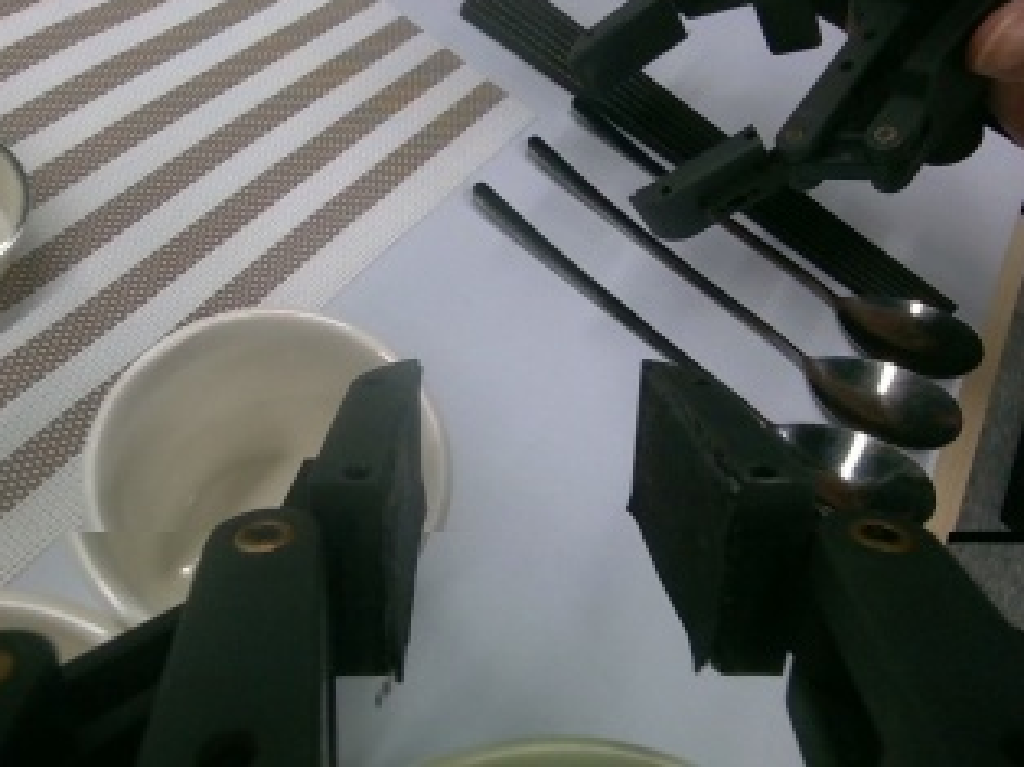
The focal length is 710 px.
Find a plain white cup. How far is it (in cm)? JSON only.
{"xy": [220, 406], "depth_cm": 15.2}
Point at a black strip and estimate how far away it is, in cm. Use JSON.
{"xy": [663, 119], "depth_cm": 30.1}
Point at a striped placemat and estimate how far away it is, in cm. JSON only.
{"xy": [239, 122], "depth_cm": 24.3}
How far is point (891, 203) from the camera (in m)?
0.322
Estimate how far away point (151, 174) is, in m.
0.224
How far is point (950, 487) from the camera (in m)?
0.256
